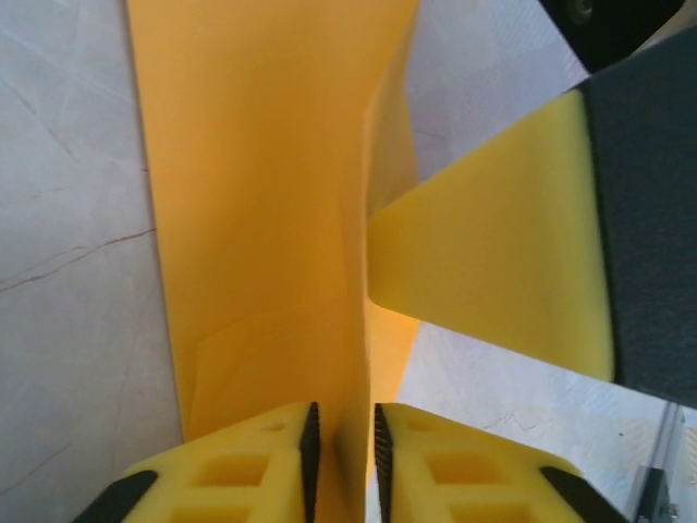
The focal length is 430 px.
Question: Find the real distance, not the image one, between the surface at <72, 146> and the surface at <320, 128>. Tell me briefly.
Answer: Best guess: 5.8 cm.

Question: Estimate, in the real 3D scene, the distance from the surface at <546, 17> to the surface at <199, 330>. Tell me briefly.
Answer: That's roughly 30.2 cm.

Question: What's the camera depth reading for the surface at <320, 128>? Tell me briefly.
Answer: Somewhere near 11.1 cm.

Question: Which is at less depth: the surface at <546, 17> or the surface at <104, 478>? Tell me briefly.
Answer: Looks like the surface at <104, 478>.

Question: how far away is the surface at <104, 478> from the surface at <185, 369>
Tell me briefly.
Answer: My estimate is 2.2 cm.

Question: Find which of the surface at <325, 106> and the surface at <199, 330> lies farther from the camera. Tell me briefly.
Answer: The surface at <325, 106> is deeper.

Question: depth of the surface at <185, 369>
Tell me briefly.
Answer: 8.3 cm or so.

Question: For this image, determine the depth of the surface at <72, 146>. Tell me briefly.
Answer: 7.2 cm or so.

